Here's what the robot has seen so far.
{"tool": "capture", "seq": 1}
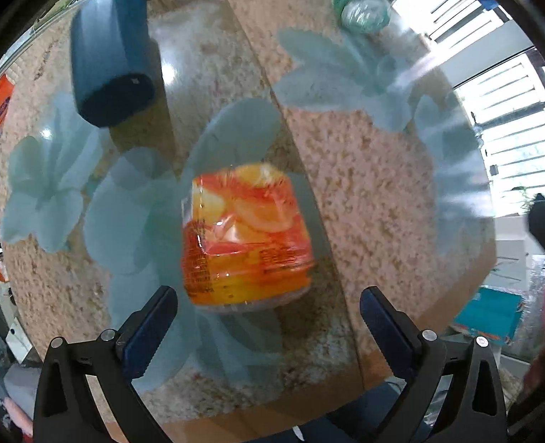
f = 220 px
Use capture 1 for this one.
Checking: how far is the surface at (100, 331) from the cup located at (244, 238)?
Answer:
about 15.4 centimetres
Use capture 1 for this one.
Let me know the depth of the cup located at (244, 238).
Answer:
about 8.1 centimetres
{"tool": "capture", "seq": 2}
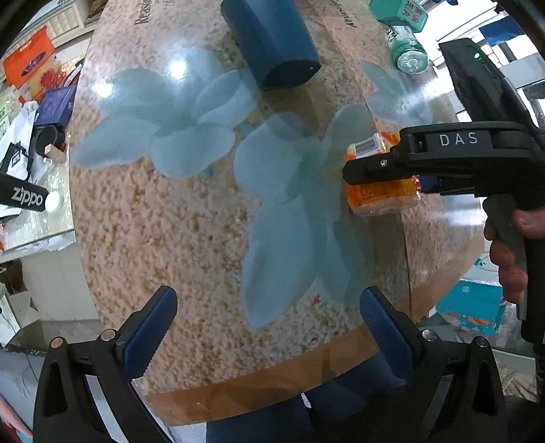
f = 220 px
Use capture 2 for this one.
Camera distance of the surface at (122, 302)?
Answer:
about 14.0 centimetres
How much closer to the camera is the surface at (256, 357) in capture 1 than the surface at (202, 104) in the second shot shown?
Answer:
2.7 centimetres
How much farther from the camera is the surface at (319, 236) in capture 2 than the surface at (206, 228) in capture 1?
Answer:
10.9 centimetres
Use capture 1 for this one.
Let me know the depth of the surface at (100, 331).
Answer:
about 11.6 centimetres
